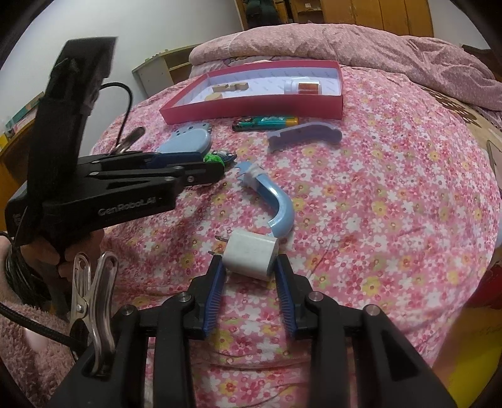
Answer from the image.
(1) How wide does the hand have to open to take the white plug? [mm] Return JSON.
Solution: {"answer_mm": 29}
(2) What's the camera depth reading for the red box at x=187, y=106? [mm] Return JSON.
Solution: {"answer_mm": 243}
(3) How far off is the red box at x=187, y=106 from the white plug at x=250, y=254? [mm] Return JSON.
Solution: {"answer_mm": 241}
